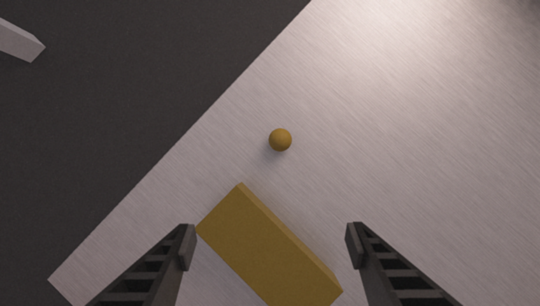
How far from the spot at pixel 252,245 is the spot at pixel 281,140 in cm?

18.1 cm

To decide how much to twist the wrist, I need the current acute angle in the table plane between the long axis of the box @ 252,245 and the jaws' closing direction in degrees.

45 degrees

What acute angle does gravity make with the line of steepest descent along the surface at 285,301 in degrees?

90 degrees

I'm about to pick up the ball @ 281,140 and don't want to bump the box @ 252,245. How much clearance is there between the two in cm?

8.4 cm

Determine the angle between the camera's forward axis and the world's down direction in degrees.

2 degrees

